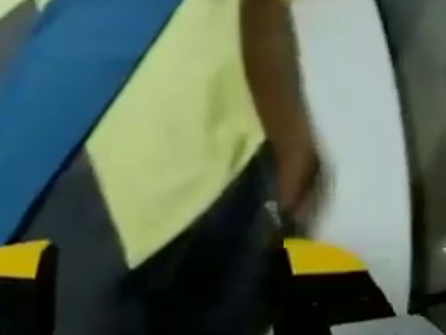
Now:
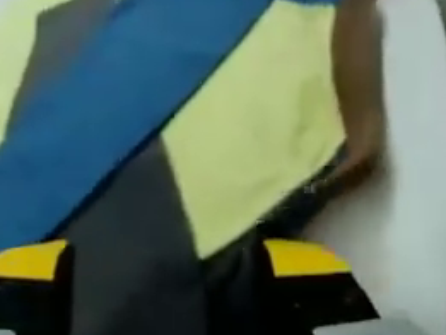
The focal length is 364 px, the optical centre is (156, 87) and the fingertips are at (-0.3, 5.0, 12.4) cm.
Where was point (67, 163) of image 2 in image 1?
[5, 185]
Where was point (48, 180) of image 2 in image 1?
out of view
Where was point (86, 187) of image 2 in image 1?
[23, 207]
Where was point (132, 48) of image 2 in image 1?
[55, 61]
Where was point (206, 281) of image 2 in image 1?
[146, 292]
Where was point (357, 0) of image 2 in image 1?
out of view
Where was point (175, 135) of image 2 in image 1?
[98, 146]
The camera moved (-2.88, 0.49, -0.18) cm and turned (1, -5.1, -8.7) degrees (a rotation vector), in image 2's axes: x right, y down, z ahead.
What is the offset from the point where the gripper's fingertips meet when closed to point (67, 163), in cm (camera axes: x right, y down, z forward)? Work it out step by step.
Same point in image 1: (5, 185)
Lens distortion: too large to triangulate
Estimated depth: about 21.2 cm
Right of the camera: about -5.3 cm
Down from the camera: about 4.6 cm
From the fingertips = (right, down, depth) - fingertips = (-5.3, 4.6, 21.2) - (-0.3, 5.0, 12.4) = (-5.0, -0.4, 8.8) cm
Between the fingers? no
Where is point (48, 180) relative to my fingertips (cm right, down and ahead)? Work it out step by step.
Same point in image 1: out of view, so can't triangulate
Estimated depth: about 20.7 cm
Right of the camera: about -6.4 cm
Down from the camera: about 5.6 cm
From the fingertips = (right, down, depth) - fingertips = (-6.4, 5.6, 20.7) - (-0.3, 5.0, 12.4) = (-6.1, 0.6, 8.3) cm
Between the fingers? no
